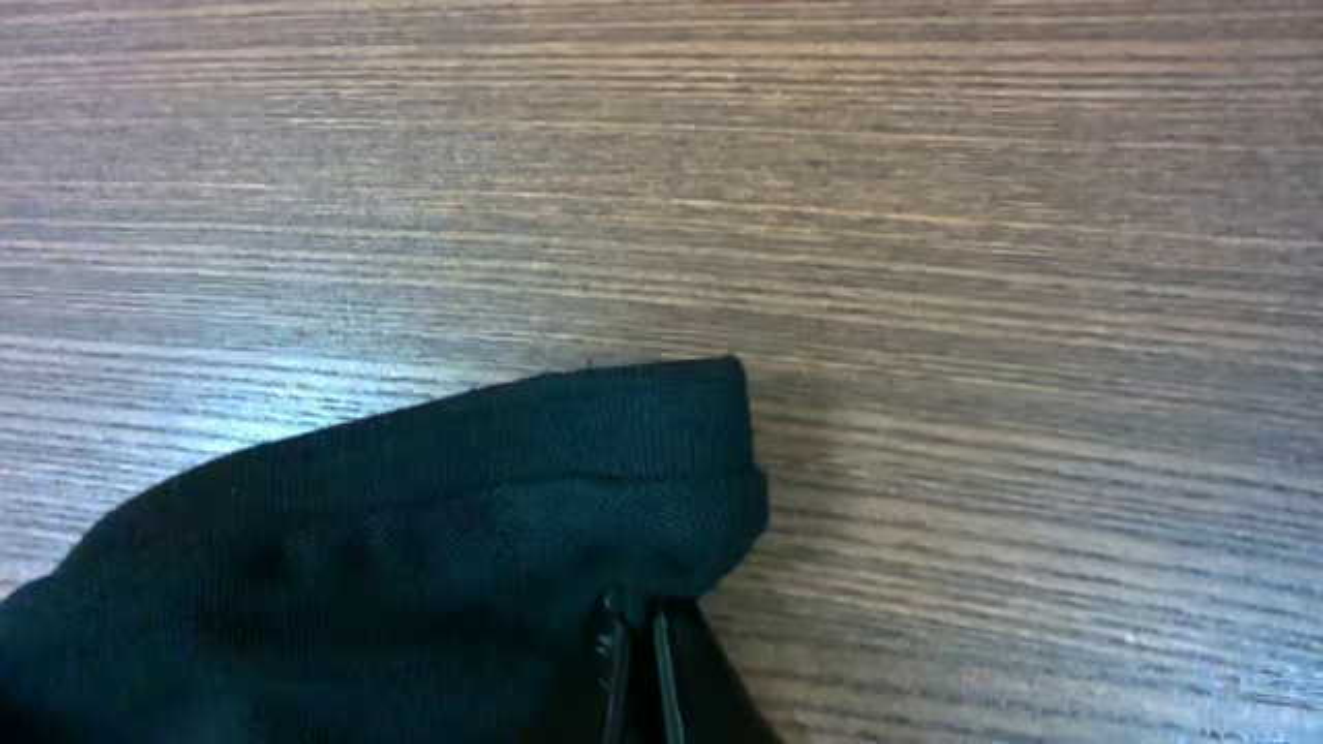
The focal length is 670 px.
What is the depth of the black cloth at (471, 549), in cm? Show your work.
True size ~ 10.9 cm
Endpoints: (73, 549), (749, 549)
Size in pixels = 749 - 73 = 676 px
Distance = focal length * true size / size in pixels = 670 * 10.9 / 676 = 10.8 cm
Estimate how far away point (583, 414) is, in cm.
10.2
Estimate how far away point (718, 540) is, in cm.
9.7
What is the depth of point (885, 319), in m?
0.106
